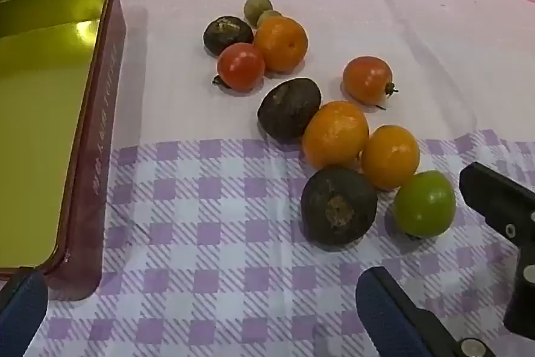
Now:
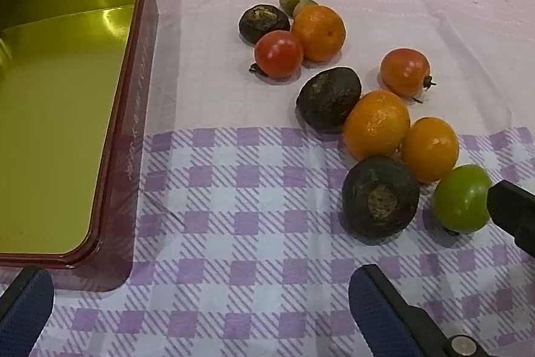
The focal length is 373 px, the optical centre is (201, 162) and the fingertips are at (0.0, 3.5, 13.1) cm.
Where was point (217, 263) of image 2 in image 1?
[181, 273]
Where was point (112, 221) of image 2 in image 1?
[80, 233]
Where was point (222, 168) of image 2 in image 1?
[184, 181]
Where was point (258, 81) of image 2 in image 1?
[221, 93]
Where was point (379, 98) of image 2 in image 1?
[336, 109]
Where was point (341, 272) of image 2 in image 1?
[303, 279]
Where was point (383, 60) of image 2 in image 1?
[345, 69]
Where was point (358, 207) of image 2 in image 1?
[317, 216]
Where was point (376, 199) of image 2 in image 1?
[333, 209]
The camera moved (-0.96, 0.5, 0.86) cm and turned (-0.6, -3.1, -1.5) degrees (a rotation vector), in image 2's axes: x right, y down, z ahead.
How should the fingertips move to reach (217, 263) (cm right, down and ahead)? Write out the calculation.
In image 1: (181, 273)
Lens distortion: small
With the camera's turn undone = (181, 273) rotated by (0.6, 3.1, 1.5) degrees = (198, 268)
Parallax in x = 198 − 217 = -19 px
Pixels from centre = 198 − 201 = -3 px
Depth = (focal length × move right − pixels from centre × move ahead) ÷ parallax = (373 × (-0.96) − (-3) × 0.86) ÷ (-19) = (-358.08 − (-2.58)) ÷ (-19) = -355.5 ÷ (-19) = 18.7 cm
Right of the camera = (x − centre x) × depth ÷ focal length = (217 − 201) × 18.7 ÷ 373 = 0.8 cm
Down from the camera = (y − centre y) × depth ÷ focal length = (263 − 162) × 18.7 ÷ 373 = 5.1 cm
From the fingertips = (right, down, depth) − fingertips = (0.8, 5.1, 18.7) − (0.0, 3.5, 13.1) = (0.8, 1.6, 5.6) cm
Between the fingers? no
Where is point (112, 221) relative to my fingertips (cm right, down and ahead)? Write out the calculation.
In image 1: (80, 233)
Lens distortion: too large to triangulate
Depth ≈ 16.2 cm
Right of the camera = (x − centre x) × depth ÷ focal length = (112 − 201) × 16.2 ÷ 373 = -3.9 cm
Down from the camera = (y − centre y) × depth ÷ focal length = (221 − 162) × 16.2 ÷ 373 = 2.6 cm
From the fingertips = (right, down, depth) − fingertips = (-3.9, 2.6, 16.2) − (0.0, 3.5, 13.1) = (-3.9, -0.9, 3.1) cm
Between the fingers? no
